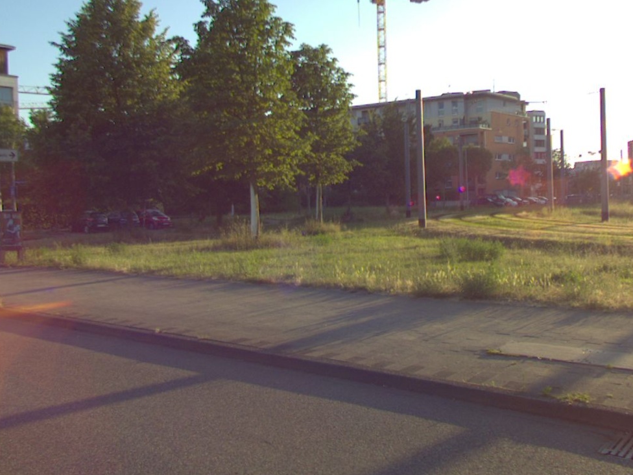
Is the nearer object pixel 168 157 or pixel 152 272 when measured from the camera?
pixel 152 272

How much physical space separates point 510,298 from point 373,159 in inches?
1355

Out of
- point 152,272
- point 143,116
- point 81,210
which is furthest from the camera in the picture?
point 81,210

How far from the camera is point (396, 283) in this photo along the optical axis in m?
10.3

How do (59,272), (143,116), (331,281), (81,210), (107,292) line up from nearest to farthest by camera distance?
(331,281), (107,292), (59,272), (143,116), (81,210)

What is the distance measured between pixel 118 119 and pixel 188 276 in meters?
14.9

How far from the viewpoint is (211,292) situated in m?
10.8

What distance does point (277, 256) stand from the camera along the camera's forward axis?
16.6 meters

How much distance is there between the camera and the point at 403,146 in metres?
49.8

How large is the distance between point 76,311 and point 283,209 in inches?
2569

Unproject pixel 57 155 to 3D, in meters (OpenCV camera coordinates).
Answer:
(-9.98, -3.10, 25.37)

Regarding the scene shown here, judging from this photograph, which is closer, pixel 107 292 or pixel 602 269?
pixel 107 292

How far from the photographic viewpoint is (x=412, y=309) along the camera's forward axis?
27.7 feet

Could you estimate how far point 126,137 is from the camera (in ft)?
84.7

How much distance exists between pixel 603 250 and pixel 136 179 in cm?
1825

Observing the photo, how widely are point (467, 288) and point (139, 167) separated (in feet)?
64.4

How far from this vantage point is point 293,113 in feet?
65.6

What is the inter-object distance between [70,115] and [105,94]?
1.60 meters

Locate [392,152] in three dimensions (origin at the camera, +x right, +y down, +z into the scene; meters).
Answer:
(5.91, -6.45, 49.87)

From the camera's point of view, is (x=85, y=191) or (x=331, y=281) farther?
(x=85, y=191)

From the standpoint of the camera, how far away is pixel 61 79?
84.8ft

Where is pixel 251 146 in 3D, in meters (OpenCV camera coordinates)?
(-2.02, -2.79, 20.34)

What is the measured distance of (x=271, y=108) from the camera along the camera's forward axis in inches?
811
